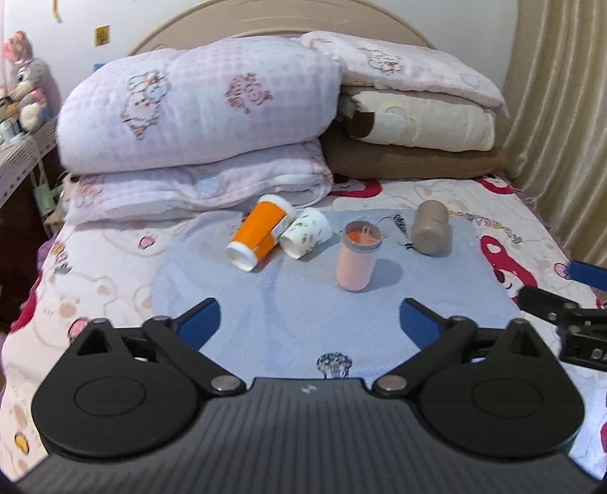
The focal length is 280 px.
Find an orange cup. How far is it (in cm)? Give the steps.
Pixel: (272, 215)
Edge pixels: (234, 265), (284, 199)
Size in pixels = √((284 - 234)² + (265 - 199)²) = 83 px
Actual size ≈ 15.5 cm
Depth = focal length × actual size / size in pixels = 280 × 15.5 / 83 = 52.3 cm
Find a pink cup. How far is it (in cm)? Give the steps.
Pixel: (361, 237)
Edge pixels: (338, 253), (375, 258)
Size in pixels = √((375 - 338)² + (258 - 253)²) = 37 px
Actual size ≈ 5.7 cm
Depth = focal length × actual size / size in pixels = 280 × 5.7 / 37 = 43.1 cm
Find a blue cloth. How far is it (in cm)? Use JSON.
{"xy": [289, 321], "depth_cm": 42.4}
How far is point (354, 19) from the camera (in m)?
0.807
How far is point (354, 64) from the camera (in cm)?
58.8
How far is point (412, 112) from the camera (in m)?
0.652
